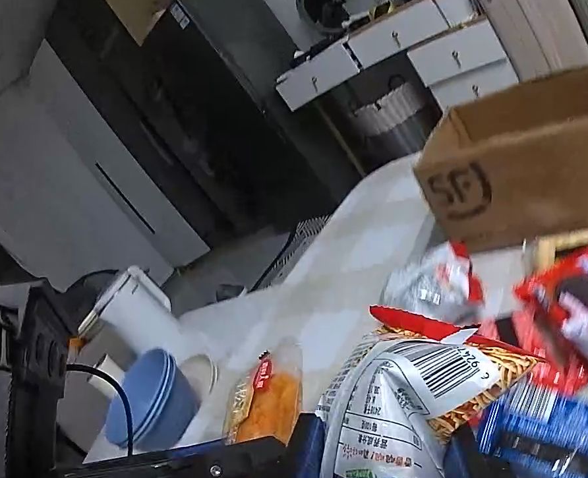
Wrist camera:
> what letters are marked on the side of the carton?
sf
> Along the viewing direction, how far away is point <227, 292>? Use m.
2.109 m
> Which is at a greater distance from the camera, point <405, 349> or point <301, 333>?
Point <301, 333>
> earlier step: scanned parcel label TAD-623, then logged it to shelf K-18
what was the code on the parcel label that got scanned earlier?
the parcel label scanned earlier was TAD-623.
> Which is farther away in this picture, the blue biscuit pack seen at <554, 446> or the open cardboard box seen at <547, 175>?
The open cardboard box
> What's the depth of point <544, 105> in this frame? Use m.
0.358 m
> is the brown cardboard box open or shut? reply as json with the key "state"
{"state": "open"}
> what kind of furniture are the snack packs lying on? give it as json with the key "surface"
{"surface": "table"}
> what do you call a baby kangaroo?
a joey
